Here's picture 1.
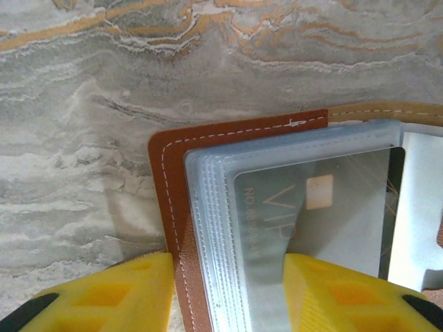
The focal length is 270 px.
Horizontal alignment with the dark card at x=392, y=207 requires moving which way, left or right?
right

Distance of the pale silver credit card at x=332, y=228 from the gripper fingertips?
37 mm

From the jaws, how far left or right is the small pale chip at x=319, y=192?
29 mm to the right

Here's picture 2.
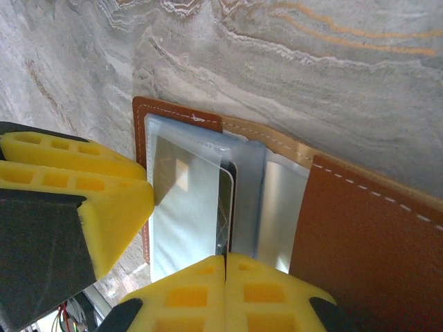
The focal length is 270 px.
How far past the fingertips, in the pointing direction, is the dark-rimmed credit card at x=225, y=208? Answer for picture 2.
5 mm

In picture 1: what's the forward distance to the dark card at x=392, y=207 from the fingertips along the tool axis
9 mm

